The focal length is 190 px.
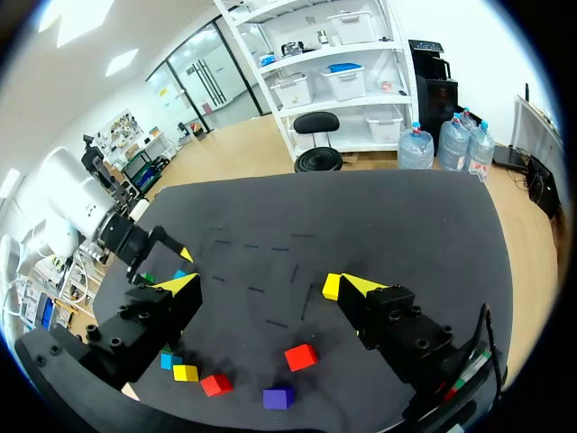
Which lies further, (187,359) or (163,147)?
(163,147)

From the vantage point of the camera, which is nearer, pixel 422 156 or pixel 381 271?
pixel 381 271

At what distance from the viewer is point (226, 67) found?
290.5 centimetres

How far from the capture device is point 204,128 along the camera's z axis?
4.18 metres

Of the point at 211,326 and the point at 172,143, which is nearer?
the point at 211,326

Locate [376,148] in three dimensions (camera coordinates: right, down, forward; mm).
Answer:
(821, -510, 1352)

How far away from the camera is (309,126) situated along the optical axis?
1.13 meters

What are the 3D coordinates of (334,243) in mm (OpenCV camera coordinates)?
(98, 55, 306)

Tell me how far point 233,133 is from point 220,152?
699 millimetres

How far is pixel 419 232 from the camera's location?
24.6 cm

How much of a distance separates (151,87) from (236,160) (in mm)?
3815

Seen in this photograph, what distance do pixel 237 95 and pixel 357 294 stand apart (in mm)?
4177

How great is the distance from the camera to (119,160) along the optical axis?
319.7 cm

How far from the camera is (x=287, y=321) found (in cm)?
24.5

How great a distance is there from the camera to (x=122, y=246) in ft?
0.79

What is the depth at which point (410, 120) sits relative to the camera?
1102mm

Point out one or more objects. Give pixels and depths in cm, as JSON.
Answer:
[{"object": "yellow cube", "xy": [332, 286], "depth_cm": 23.2}]

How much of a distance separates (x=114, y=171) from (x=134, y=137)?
50.78 inches
